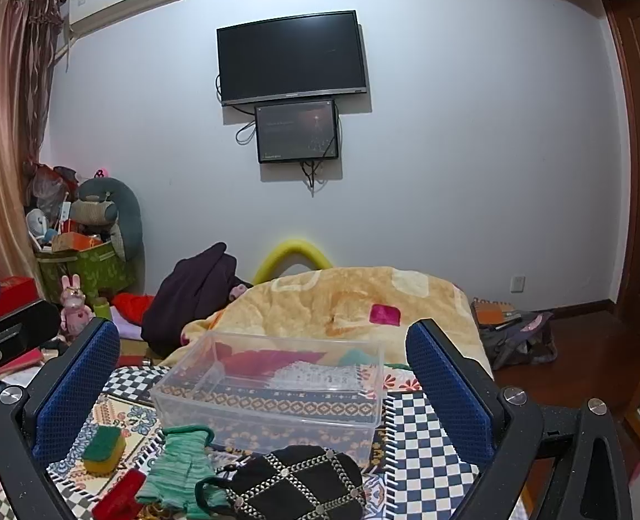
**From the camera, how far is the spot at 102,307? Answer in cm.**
Roughly 103.7 centimetres

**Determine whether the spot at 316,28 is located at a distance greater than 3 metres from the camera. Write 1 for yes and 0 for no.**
0

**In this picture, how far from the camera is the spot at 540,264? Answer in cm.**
Roughly 171.2 centimetres

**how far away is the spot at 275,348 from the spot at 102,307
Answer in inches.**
Roughly 35.4 inches

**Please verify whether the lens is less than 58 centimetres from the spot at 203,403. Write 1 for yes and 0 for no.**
1

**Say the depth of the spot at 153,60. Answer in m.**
Roughly 1.553 metres

